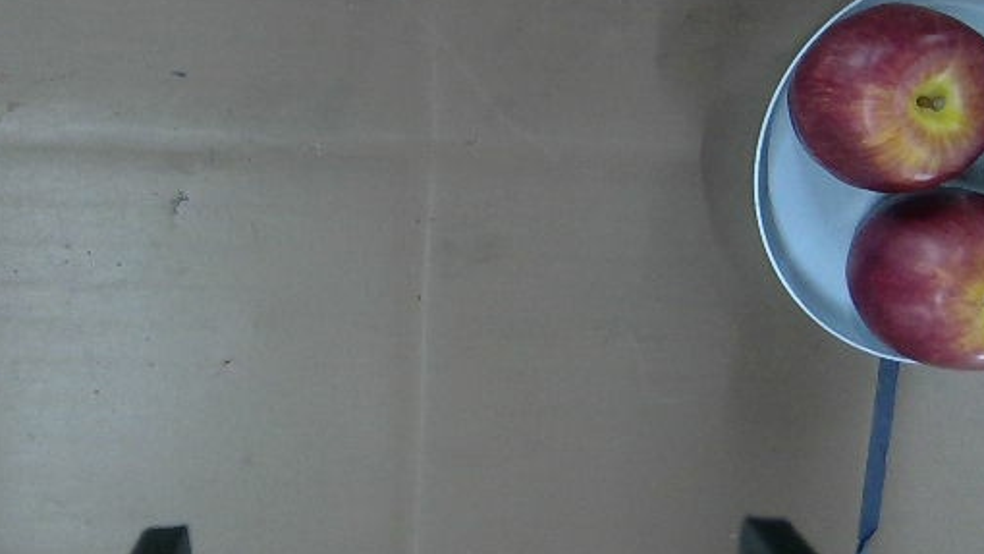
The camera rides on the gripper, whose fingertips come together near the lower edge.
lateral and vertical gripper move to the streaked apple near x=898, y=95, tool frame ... 7.3 in to the right and 3.5 in up.
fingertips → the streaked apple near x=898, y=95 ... 11.5 in.
